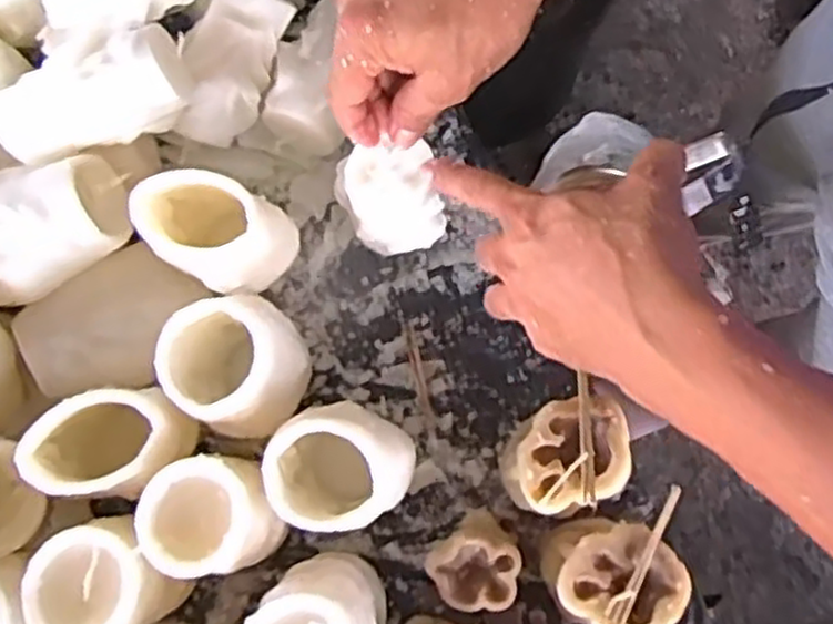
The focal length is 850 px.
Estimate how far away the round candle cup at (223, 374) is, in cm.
52.1
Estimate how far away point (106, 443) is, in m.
0.472
